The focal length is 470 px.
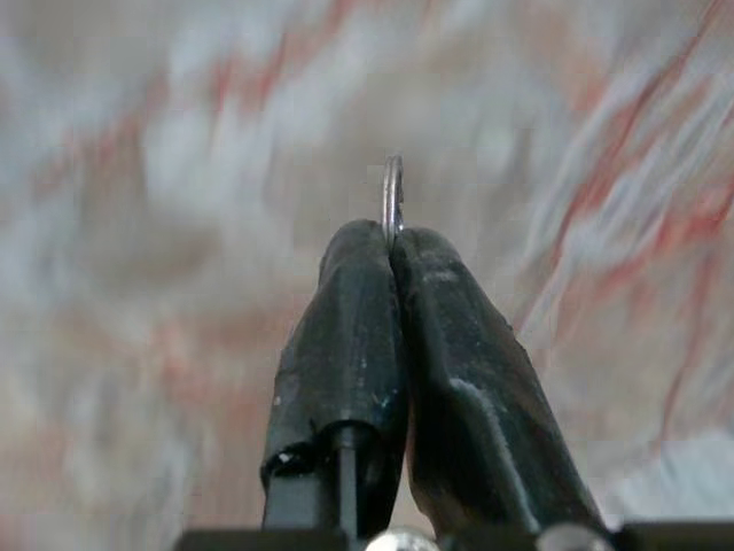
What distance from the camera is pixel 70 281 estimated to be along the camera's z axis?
0.21 meters

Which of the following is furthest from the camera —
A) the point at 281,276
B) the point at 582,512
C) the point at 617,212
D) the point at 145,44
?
the point at 617,212

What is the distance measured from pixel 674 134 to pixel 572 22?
119 millimetres

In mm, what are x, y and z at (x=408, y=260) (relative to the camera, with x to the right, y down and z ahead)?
(8, -1, 77)

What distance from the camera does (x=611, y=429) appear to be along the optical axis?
1.592ft

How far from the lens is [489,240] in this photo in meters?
0.29

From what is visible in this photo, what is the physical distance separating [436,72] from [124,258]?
171 mm

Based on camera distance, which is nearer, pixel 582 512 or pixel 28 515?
pixel 582 512

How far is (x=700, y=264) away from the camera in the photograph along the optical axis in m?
0.38

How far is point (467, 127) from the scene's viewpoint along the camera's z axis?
240mm

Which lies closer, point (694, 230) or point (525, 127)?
point (525, 127)

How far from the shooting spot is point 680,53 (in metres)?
0.26

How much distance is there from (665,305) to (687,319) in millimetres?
48

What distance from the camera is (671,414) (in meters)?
0.52

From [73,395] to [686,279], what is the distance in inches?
17.82

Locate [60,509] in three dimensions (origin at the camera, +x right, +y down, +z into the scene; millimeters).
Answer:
(-187, 149, 286)

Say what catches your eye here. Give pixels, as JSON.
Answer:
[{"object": "thin metal ring", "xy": [392, 195]}]

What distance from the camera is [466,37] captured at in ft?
0.70
